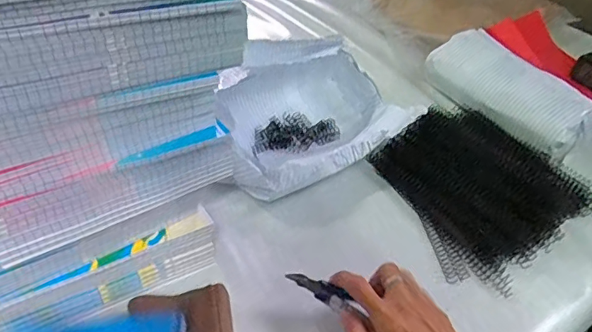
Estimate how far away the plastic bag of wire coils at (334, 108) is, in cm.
64.5
